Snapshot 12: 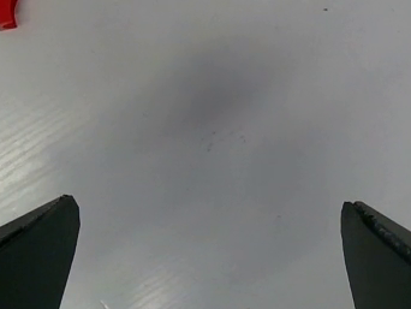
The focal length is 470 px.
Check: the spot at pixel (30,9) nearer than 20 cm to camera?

No

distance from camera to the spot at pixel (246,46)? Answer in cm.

30.0

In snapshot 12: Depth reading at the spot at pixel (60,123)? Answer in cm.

27.8

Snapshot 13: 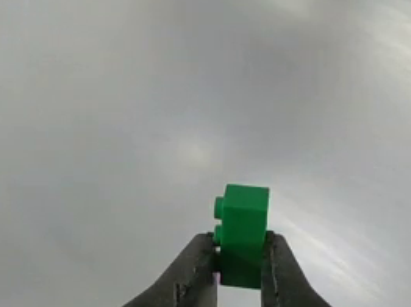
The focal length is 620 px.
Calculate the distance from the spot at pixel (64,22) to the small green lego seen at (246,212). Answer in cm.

37.8

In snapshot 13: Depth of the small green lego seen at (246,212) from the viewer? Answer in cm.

13.6

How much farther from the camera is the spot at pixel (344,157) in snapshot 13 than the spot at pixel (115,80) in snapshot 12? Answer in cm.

6.1

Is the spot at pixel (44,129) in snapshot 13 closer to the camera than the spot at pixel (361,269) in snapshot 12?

No

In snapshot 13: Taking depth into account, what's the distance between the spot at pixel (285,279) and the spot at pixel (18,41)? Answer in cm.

44.5

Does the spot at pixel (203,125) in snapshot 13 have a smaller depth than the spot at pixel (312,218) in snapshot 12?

No

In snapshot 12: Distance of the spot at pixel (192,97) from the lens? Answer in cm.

29.4

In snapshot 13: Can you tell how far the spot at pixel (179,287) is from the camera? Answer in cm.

10.6

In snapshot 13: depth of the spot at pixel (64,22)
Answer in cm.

47.9

